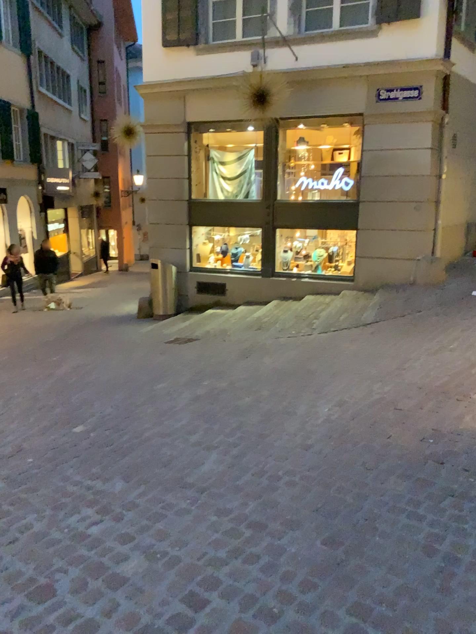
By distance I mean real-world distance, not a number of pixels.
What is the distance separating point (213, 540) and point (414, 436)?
63.4 inches

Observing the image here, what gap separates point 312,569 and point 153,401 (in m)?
2.45

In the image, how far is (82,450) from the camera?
11.0ft

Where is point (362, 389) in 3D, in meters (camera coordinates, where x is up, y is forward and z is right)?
(-0.65, 4.30, 1.02)

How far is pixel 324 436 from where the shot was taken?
3.39m

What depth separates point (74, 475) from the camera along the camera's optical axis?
300cm

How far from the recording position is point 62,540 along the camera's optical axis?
7.72 feet

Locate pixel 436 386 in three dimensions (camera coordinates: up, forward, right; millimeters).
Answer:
(-618, 4250, 1612)

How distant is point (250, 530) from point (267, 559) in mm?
231

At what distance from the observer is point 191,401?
425 cm

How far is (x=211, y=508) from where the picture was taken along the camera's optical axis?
259 cm

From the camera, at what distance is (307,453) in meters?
3.15

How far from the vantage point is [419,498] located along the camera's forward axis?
2617 millimetres

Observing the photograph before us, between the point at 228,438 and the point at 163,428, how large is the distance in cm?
51

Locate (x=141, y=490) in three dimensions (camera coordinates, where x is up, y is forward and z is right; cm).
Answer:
(-96, 280, -51)

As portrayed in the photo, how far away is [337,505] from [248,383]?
7.04 feet

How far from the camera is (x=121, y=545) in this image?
230 cm
